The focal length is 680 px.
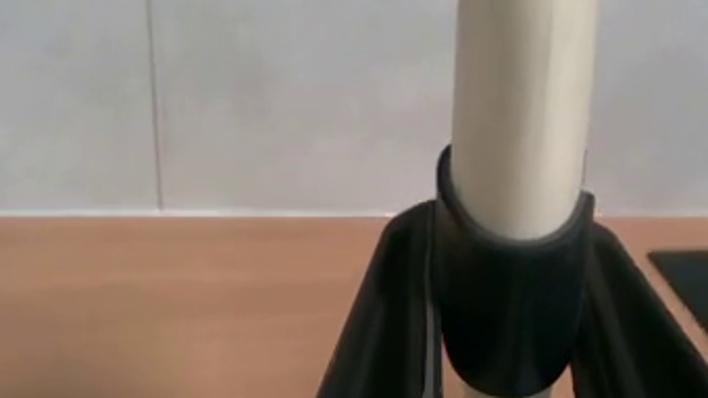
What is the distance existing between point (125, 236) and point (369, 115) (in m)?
0.25

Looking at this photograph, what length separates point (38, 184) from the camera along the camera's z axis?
2.104ft

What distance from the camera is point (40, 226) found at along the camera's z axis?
60.9 cm

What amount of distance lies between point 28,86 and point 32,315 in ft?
0.62

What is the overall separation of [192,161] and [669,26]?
44.9cm

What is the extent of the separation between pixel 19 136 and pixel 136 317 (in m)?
0.20

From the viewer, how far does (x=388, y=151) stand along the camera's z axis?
2.272 feet

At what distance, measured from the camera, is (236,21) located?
590 millimetres

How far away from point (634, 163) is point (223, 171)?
0.41m

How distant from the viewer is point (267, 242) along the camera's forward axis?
64.2 cm

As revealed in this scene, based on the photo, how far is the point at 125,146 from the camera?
637 millimetres

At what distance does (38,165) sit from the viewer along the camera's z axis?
2.074 ft

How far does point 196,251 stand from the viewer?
618 millimetres

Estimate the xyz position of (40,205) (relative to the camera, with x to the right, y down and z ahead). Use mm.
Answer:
(-278, 8, 648)

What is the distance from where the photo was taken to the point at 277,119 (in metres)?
0.65

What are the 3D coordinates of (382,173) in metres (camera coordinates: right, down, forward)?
(0.031, -0.025, 0.709)

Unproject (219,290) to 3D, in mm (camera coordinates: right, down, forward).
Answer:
(-111, 78, 581)

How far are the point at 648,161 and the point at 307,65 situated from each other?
0.35m
